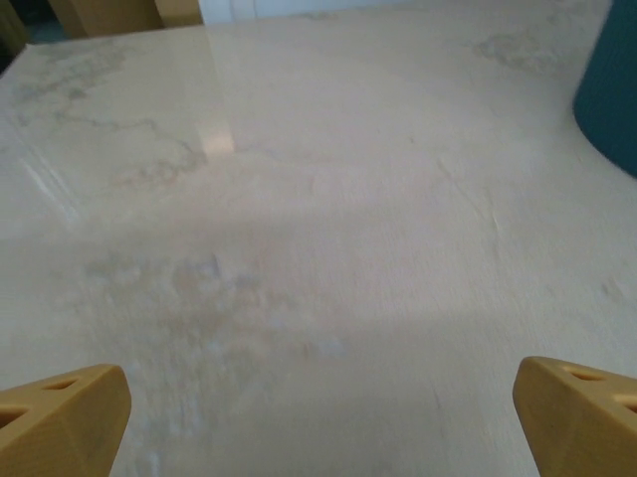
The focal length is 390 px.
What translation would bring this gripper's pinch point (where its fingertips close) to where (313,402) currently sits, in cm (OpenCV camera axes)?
(-0.1, 3.3, 6.2)

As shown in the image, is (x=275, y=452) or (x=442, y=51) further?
(x=442, y=51)

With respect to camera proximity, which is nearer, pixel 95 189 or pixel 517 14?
pixel 95 189

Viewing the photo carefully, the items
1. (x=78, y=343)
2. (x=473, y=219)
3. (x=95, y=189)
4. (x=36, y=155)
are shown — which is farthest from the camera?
(x=36, y=155)

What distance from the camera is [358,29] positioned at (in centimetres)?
39.5

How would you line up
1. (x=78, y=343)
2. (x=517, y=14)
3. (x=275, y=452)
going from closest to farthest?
(x=275, y=452)
(x=78, y=343)
(x=517, y=14)

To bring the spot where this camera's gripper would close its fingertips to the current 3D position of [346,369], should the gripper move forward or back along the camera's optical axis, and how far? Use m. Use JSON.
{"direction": "forward", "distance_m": 0.070}

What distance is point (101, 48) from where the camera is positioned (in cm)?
40.8

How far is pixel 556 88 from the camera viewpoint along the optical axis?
29.8 cm

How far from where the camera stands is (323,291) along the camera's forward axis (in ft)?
0.624

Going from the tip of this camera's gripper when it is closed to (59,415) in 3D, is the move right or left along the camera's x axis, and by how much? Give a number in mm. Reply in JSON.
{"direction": "left", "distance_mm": 49}

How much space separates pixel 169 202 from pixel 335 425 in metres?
0.164

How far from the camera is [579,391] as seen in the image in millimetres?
70

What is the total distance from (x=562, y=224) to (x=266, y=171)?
0.176 meters

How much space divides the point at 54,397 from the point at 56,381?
1.0 centimetres

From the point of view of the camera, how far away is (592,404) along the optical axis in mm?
66

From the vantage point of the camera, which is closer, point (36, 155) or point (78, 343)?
point (78, 343)

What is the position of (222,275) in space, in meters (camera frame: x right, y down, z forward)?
(-0.047, 0.021, 0.200)

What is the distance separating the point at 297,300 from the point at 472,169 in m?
0.141

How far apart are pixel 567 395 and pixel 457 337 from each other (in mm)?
99

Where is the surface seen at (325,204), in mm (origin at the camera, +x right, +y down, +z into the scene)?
(7, -19, 230)

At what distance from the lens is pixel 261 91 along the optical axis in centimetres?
32.4

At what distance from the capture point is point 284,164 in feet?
0.845

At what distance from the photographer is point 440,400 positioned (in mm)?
153

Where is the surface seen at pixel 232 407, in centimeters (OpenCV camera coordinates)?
(-3.3, 7.0, 15.6)

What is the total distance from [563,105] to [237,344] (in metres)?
0.283

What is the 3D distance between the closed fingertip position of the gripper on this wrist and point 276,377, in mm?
76
